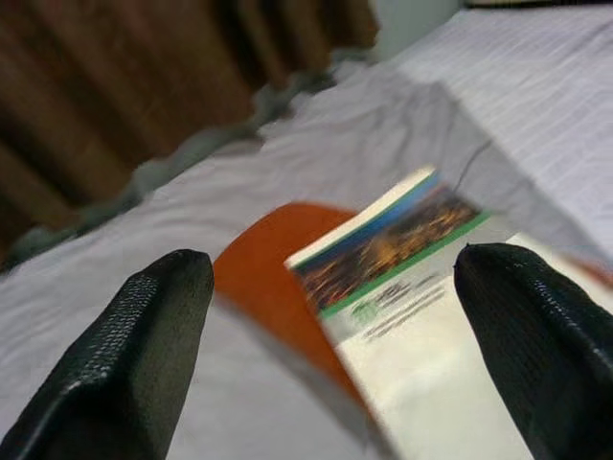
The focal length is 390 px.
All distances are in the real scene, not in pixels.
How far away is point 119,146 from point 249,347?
68.6 cm

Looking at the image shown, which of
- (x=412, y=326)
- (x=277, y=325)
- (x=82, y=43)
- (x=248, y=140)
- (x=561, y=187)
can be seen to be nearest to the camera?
(x=412, y=326)

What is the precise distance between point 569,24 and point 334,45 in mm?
556

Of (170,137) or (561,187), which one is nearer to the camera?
(561,187)

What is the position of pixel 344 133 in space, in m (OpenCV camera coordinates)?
(0.076, -0.222, 0.889)

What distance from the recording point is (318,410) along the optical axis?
1.443ft

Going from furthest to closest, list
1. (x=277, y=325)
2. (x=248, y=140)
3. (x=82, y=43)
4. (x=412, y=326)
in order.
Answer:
(x=248, y=140)
(x=82, y=43)
(x=277, y=325)
(x=412, y=326)

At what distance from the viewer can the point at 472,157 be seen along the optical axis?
0.623 metres

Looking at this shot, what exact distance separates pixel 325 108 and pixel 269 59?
0.183 m

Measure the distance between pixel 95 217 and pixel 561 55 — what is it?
3.768 feet

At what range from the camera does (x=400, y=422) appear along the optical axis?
0.914 ft

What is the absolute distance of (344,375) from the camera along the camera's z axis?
1.154ft

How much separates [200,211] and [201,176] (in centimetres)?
15.0

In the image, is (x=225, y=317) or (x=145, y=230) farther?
(x=145, y=230)

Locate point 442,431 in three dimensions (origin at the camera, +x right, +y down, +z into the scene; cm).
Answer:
(9.1, 13.9, 26.4)

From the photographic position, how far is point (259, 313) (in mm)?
484

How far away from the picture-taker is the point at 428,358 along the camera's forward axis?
30.5 cm

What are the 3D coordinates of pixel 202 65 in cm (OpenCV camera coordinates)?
(-24.0, -36.3, 84.9)

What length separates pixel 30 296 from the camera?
2.858 feet

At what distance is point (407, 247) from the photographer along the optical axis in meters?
0.390

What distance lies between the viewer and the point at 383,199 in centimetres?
45.1

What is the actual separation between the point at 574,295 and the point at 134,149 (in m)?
1.062
